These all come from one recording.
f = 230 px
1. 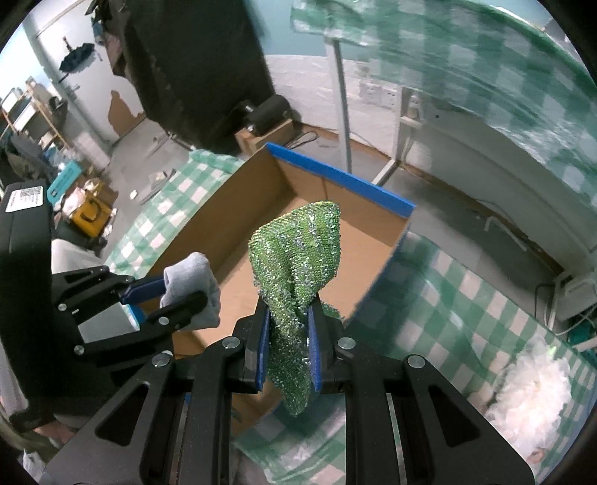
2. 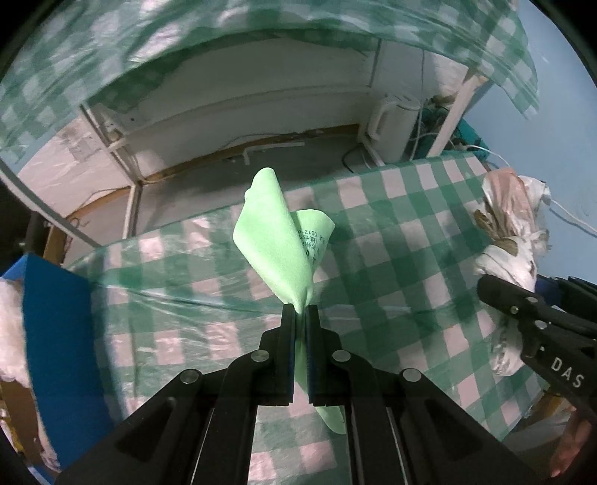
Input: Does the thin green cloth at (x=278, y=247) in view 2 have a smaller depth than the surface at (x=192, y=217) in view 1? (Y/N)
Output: Y
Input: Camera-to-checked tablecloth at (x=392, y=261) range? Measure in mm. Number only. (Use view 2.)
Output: 234
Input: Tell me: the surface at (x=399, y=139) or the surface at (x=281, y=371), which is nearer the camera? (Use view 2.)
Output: surface at (x=281, y=371)
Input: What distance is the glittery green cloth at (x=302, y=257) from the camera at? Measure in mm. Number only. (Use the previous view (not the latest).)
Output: 110
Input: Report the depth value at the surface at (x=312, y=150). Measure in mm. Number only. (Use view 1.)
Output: 1001
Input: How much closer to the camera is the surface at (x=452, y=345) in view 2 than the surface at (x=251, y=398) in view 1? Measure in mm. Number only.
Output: 57
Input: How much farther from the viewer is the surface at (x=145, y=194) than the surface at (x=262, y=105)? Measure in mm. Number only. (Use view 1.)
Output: 210
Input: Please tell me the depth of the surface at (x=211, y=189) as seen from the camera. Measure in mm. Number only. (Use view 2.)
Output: 722
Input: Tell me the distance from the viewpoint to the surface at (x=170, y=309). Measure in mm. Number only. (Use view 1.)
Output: 139
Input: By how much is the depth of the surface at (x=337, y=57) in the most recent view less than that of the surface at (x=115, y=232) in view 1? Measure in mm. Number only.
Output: 600
